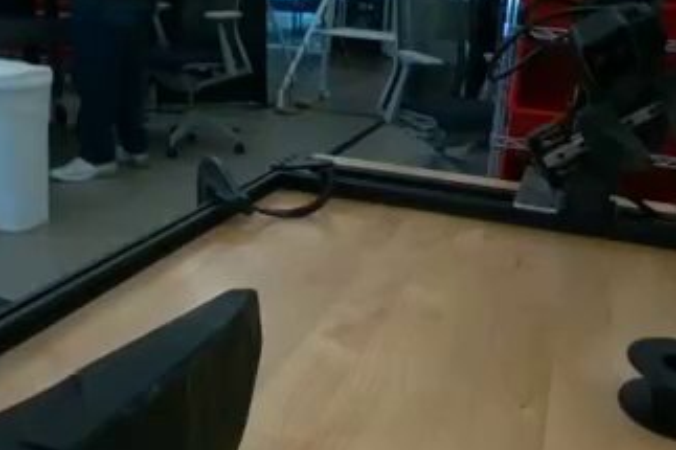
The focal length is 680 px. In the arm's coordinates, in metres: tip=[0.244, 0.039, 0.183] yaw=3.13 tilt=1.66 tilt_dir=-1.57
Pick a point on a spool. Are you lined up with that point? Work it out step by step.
Spool: pixel (664, 398)
Spot straight below the gripper: below the picture
Error right in the picture ≈ 0.156 m
Error up in the picture ≈ 0.269 m
Picture right, in the arm's axes = (cos(yaw), sin(yaw)) = (cos(3.13), sin(3.13)) = (-1.000, 0.012)
Picture up, in the arm's axes = (-sin(yaw), cos(yaw)) = (-0.012, -1.000)
Move = error right × picture right + error up × picture up = 0.156 × (-1.000, 0.012) + 0.269 × (-0.012, -1.000) = (-0.159, -0.267) m
Goal = tip + move = (0.244, 0.039) + (-0.159, -0.267) = (0.085, -0.228) m
Length of the move = √((-0.159)² + (-0.267)²) = 0.311 m
Lined up (within 0.02 m)? 0.311 ≥ 0.02, so no
